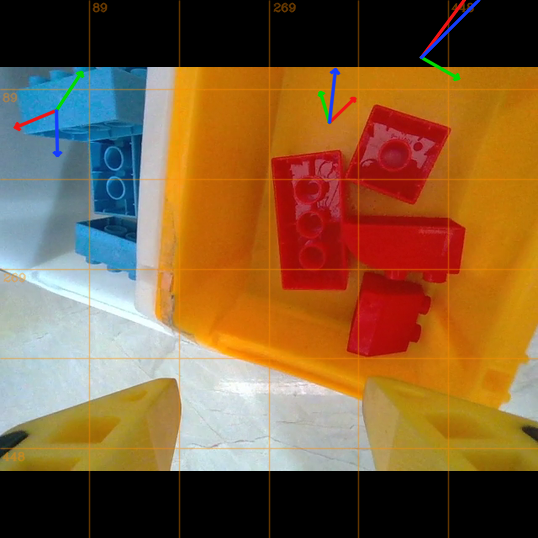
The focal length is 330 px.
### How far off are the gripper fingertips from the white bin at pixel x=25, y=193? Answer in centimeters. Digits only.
18

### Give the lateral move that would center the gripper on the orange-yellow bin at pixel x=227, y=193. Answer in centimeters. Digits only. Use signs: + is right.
-2

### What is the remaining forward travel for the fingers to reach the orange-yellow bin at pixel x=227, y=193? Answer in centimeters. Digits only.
7

